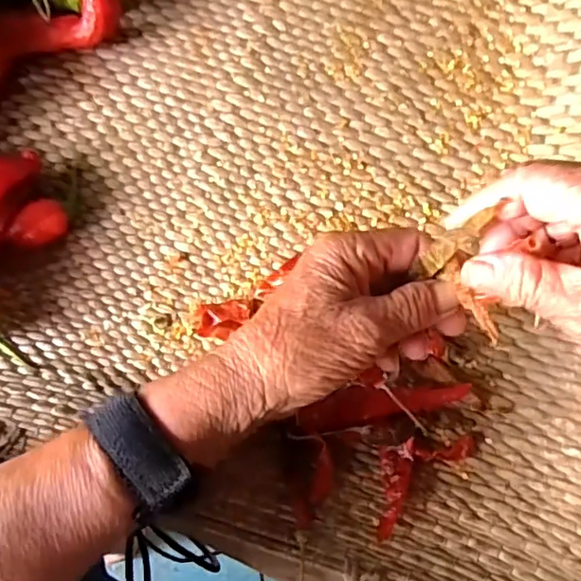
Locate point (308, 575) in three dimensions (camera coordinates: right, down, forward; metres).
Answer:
(0.010, 0.162, 0.297)

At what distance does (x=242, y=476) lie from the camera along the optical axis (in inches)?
12.56

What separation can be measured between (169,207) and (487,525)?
0.283 m

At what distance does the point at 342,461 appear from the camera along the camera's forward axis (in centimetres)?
32.6

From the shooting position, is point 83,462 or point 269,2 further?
point 269,2

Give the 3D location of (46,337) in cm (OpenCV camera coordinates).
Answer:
(-15.2, 3.3, 36.4)

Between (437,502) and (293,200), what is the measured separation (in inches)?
8.42

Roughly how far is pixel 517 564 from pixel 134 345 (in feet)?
0.873

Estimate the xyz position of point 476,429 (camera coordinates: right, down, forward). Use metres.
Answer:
(0.115, 0.087, 0.331)

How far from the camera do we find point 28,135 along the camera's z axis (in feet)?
1.349

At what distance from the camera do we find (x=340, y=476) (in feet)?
1.057

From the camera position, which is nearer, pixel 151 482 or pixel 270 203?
pixel 151 482

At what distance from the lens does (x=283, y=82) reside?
16.23 inches

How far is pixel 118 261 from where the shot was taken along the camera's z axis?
379 millimetres

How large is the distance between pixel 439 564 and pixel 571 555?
73 mm

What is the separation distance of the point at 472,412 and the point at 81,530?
22.8 centimetres

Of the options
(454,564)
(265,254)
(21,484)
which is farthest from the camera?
(265,254)

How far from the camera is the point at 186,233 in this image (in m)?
0.383

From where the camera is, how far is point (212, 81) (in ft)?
1.360

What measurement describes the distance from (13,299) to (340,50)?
0.275m

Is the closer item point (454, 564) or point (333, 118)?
point (454, 564)

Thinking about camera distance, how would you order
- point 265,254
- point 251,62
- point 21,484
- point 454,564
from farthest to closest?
point 251,62 → point 265,254 → point 454,564 → point 21,484

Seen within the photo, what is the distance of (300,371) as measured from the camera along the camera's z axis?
0.779ft
